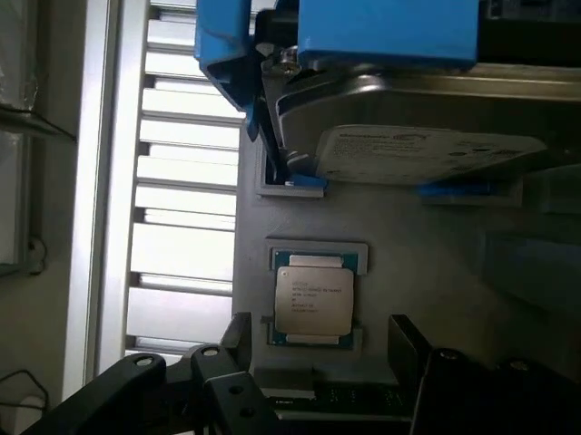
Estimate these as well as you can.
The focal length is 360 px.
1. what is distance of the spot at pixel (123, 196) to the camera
21.7cm
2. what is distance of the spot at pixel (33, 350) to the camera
107.7cm
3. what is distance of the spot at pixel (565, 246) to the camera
14.2cm
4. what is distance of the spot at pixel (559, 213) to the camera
19.8cm
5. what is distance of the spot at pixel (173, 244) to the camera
21.7cm
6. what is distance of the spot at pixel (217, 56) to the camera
5.3cm
